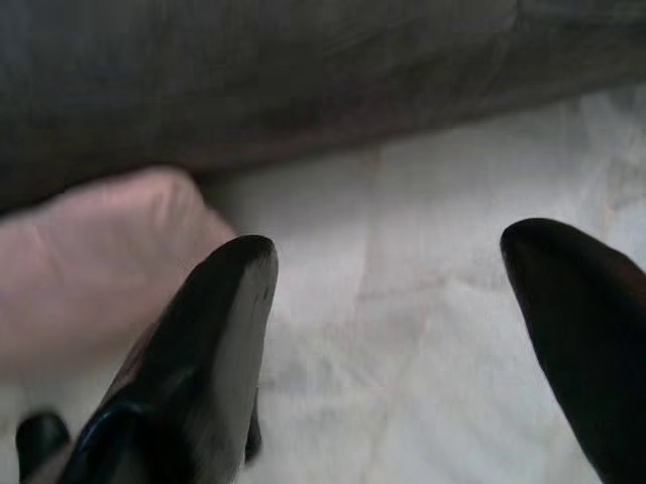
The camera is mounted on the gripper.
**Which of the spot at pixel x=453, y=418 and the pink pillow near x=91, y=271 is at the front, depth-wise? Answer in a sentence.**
Between the spot at pixel x=453, y=418 and the pink pillow near x=91, y=271, the one closer to the camera is the pink pillow near x=91, y=271.

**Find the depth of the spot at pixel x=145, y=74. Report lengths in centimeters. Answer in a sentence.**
Measured from the camera, the spot at pixel x=145, y=74 is 31.4 cm away.

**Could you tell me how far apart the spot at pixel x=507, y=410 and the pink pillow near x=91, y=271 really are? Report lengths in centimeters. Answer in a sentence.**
The 3D distance between the spot at pixel x=507, y=410 and the pink pillow near x=91, y=271 comes to 61.5 cm.

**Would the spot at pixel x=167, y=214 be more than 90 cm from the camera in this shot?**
No

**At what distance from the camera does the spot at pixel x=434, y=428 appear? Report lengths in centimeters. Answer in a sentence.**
In this image, the depth of the spot at pixel x=434, y=428 is roughly 62.6 cm.

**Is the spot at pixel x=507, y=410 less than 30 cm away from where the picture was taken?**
No

